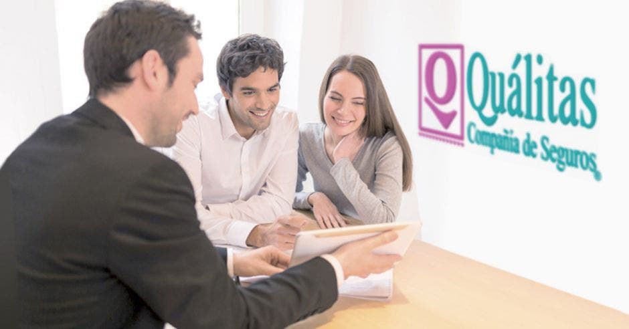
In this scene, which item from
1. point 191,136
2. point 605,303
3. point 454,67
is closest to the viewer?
point 191,136

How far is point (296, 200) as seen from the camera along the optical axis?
2.42 m

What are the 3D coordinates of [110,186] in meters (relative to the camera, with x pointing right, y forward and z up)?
(-0.33, 1.00, -0.04)

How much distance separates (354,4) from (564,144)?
5.64 feet

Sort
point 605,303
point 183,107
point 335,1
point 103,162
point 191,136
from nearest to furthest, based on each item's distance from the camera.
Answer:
point 103,162, point 183,107, point 191,136, point 605,303, point 335,1

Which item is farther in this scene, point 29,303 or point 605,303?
point 605,303

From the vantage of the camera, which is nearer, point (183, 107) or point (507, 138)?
point (183, 107)

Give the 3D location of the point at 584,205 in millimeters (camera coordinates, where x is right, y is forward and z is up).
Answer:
(1239, 2811, -189)

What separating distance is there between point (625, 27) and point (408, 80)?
4.31 ft

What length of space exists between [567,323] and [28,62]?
2.57 metres

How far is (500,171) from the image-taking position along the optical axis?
3184mm

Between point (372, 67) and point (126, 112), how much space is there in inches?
55.1

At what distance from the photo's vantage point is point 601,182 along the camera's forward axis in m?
2.72

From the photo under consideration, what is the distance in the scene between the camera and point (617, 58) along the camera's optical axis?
2596 millimetres

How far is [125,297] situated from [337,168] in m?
1.31

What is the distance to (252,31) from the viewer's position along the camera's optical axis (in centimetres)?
401

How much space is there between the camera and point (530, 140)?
2998 mm

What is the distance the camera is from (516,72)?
304cm

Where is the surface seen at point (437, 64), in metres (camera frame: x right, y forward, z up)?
(0.69, 3.42, 0.56)

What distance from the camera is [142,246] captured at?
1004 millimetres

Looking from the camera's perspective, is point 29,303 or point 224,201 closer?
point 29,303

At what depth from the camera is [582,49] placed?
107 inches

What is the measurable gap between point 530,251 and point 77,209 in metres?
2.61
